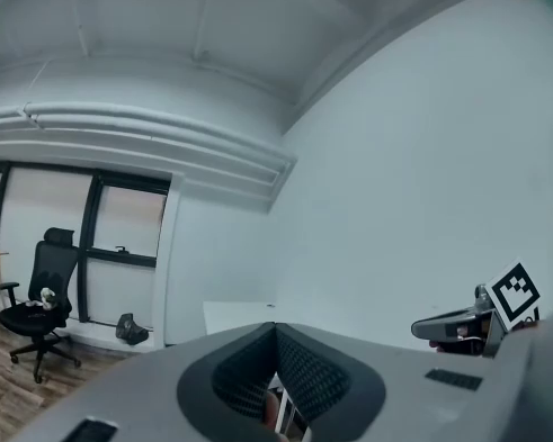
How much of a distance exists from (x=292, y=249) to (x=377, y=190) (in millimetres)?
773

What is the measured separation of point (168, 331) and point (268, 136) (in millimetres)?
2416

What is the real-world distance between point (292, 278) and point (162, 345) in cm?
152.0

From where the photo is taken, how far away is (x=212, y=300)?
1585 mm

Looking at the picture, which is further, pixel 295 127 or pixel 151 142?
pixel 295 127

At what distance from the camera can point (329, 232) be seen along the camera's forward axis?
1003mm

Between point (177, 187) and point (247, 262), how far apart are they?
1.056 metres

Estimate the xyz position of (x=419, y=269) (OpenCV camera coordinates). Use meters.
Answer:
(0.532, 0.167, 0.510)

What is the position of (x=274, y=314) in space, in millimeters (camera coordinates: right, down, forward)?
(-15, 646, 1076)

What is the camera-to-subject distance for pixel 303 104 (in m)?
1.874

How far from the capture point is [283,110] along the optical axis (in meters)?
2.098

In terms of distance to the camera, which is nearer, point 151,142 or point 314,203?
point 314,203

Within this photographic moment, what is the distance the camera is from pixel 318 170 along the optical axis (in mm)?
1246

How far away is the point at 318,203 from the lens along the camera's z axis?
1.167 m

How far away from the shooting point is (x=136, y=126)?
1.128 metres

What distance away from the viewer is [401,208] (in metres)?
0.635

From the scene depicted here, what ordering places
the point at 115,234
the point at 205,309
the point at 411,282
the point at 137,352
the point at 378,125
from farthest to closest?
the point at 115,234, the point at 137,352, the point at 205,309, the point at 378,125, the point at 411,282

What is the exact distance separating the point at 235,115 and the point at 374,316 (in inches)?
86.67

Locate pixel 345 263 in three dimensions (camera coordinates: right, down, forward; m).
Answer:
(0.361, 0.220, 0.840)

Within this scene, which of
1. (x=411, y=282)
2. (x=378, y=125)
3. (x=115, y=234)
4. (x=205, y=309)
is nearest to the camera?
(x=411, y=282)

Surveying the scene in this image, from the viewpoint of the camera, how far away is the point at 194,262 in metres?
1.558

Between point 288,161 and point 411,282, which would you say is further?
point 288,161

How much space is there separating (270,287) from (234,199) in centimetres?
98.4
